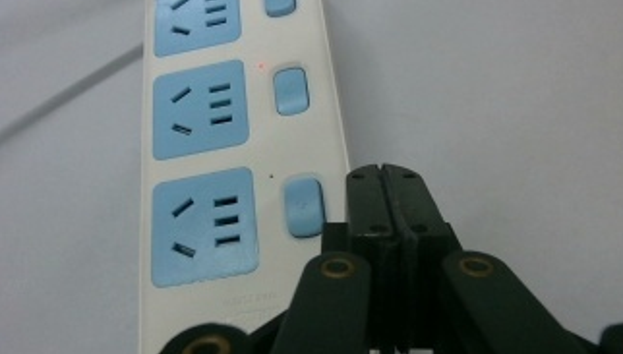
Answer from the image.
(1) Estimate depth: point (43, 89). Answer in centimeters.
Solution: around 21.0 cm
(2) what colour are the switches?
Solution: they're light blue.
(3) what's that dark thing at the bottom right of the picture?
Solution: that's the robot's own gripper, with its jaws closed together.
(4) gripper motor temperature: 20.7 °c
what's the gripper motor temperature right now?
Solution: it's reading 20.7 °c.
(5) What's the depth of the power strip at (229, 132) in this frame (centimeters)?
Solution: around 14.7 cm
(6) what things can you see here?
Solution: there's a power strip with sockets and switches, a cable, a pale surface and the black gripper.
